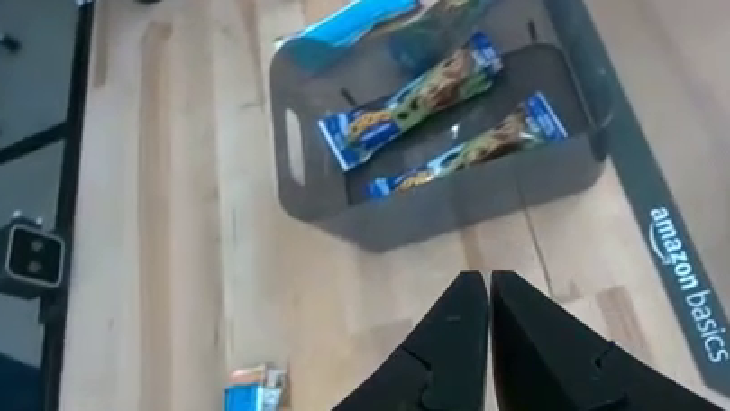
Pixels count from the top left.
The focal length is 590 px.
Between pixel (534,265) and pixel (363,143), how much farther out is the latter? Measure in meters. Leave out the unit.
0.063
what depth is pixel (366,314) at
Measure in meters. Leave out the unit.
0.383
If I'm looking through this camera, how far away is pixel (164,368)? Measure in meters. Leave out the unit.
0.430
